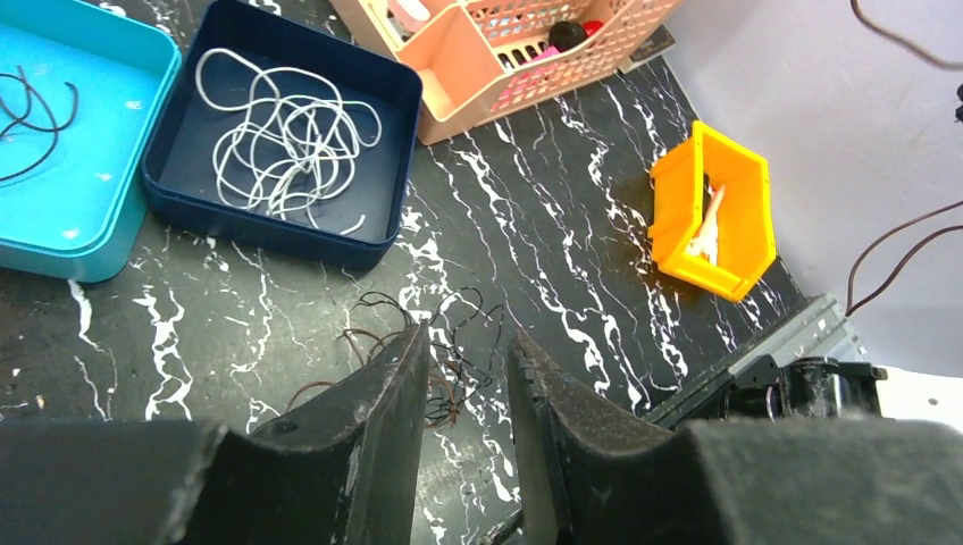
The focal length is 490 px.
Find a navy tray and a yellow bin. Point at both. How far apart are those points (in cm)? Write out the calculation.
Navy tray: at (275, 42), depth ~ 43.1 cm
Yellow bin: at (710, 156), depth ~ 60.3 cm
Gap in the image plane ~ 47.2 cm
Depth gap = 60.3 - 43.1 = 17.2 cm
Total distance = sqrt(gap in the image plane**2 + depth gap**2) = sqrt(47.2**2 + 17.2**2) = 50.2 cm
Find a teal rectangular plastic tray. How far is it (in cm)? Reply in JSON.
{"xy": [75, 203], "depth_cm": 35.0}
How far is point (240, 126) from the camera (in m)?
0.400
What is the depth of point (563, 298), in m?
0.509
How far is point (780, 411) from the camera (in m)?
0.492
